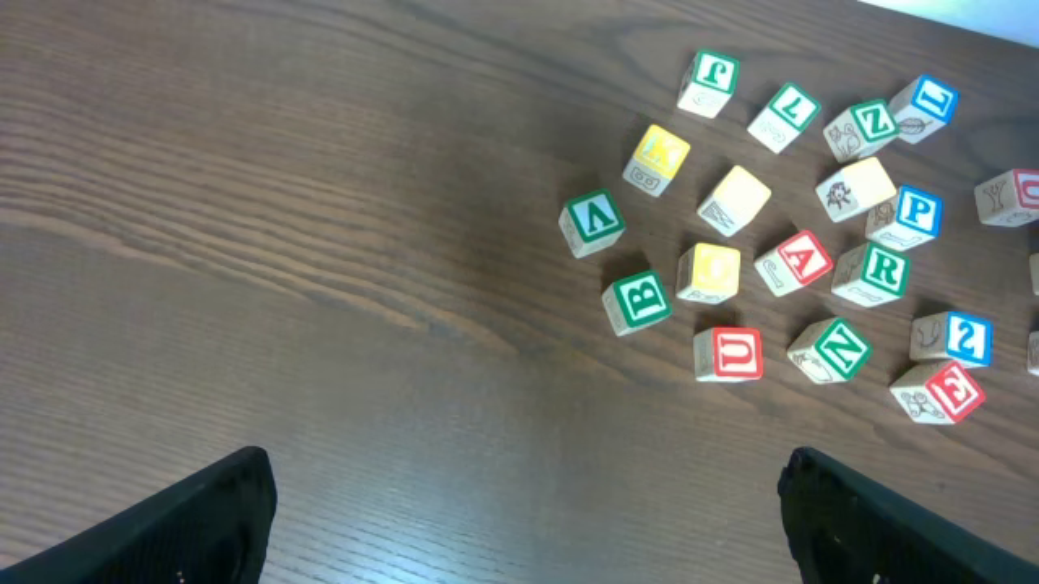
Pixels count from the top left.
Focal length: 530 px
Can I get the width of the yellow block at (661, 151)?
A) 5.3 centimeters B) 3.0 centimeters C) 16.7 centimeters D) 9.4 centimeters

B

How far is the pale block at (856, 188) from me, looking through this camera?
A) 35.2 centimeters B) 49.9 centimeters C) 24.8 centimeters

A

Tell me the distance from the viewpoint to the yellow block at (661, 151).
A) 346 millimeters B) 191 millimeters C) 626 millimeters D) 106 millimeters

A

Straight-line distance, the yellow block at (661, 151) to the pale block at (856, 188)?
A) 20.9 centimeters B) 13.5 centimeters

B

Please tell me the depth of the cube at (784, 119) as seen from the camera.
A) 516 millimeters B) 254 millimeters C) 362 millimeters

C

